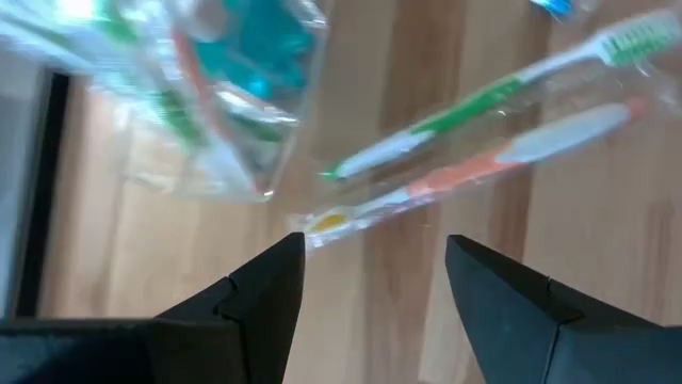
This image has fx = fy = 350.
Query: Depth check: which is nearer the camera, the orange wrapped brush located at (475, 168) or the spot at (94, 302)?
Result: orange wrapped brush located at (475, 168)
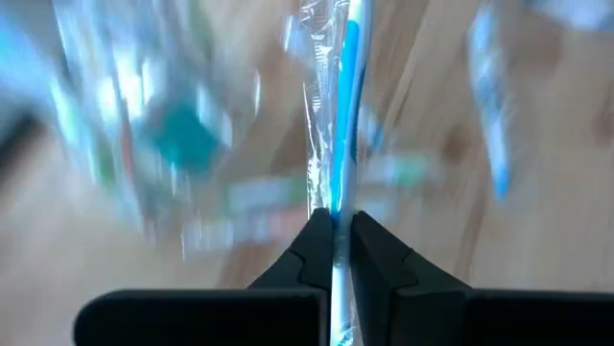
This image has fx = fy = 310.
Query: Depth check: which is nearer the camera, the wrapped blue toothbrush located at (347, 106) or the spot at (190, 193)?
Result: wrapped blue toothbrush located at (347, 106)
